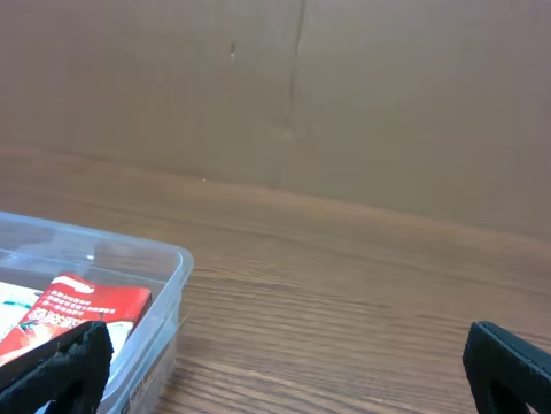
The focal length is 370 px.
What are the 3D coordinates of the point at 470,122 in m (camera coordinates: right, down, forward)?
(0.300, -0.130, 0.564)

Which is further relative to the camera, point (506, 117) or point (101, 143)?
point (101, 143)

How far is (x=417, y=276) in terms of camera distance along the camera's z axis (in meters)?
0.46

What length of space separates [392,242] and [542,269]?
20.7cm

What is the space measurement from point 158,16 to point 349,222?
1.443ft

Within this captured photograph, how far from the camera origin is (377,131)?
0.59 m

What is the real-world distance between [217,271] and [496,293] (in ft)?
1.10

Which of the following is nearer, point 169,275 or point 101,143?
point 169,275

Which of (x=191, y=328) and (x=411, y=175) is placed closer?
(x=191, y=328)

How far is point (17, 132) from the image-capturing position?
2.334ft

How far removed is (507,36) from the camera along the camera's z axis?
20.17 inches

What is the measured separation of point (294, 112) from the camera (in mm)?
607

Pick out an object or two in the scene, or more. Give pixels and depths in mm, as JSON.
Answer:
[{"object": "red packet", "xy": [79, 304], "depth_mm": 259}]

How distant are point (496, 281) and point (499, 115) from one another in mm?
256

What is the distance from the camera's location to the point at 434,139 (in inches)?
22.96

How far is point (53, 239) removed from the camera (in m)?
0.30

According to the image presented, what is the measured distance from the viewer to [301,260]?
0.46m

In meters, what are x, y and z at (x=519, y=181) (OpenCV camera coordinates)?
(0.390, -0.041, 0.583)
